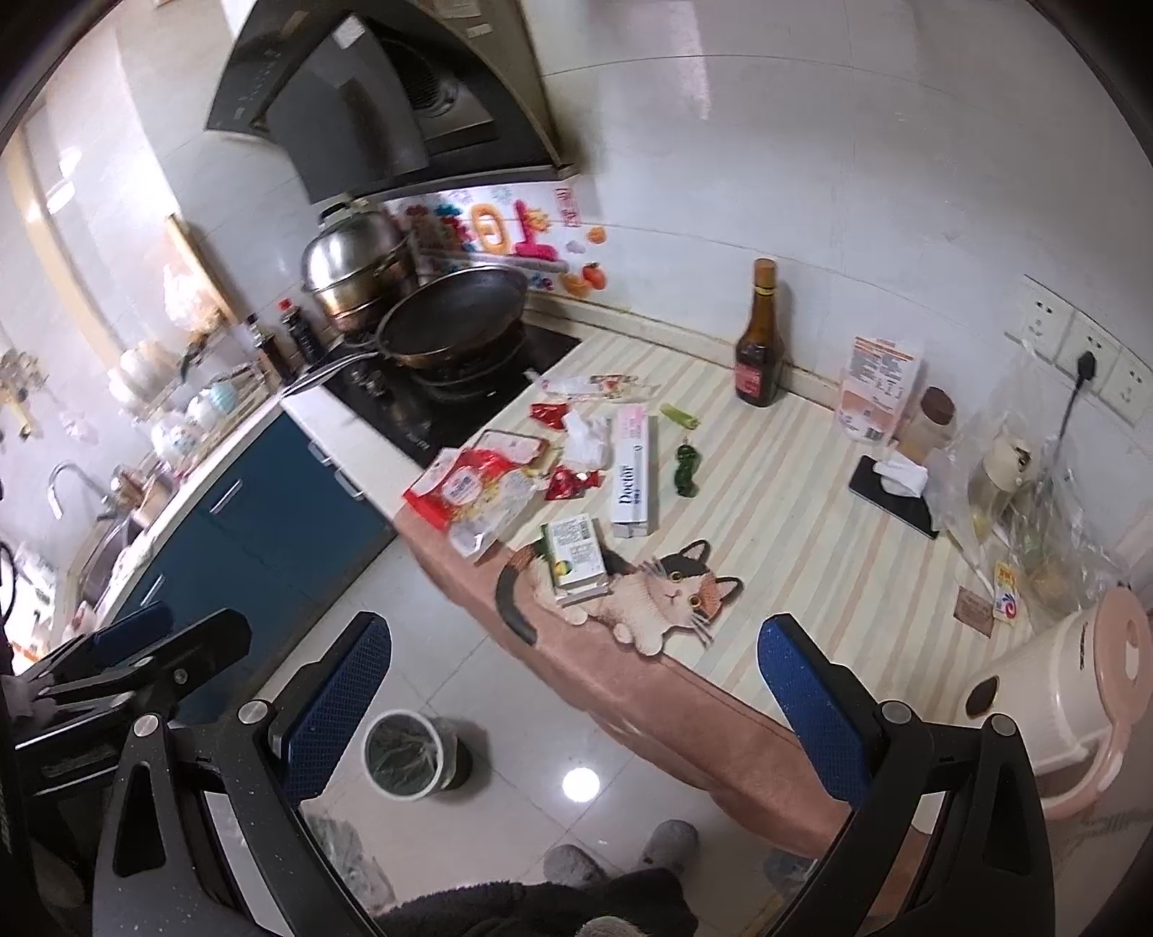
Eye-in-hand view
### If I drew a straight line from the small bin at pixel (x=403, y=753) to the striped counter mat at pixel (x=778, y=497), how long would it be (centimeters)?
approximately 112 cm

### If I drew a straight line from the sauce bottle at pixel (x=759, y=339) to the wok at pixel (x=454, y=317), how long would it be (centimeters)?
approximately 59 cm

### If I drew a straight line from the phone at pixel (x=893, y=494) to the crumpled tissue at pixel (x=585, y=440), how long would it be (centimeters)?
approximately 46 cm

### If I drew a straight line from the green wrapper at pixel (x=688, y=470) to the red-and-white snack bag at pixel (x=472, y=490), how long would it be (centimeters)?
approximately 32 cm

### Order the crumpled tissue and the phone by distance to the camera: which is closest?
the phone

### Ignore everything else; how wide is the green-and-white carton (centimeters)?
approximately 7 cm

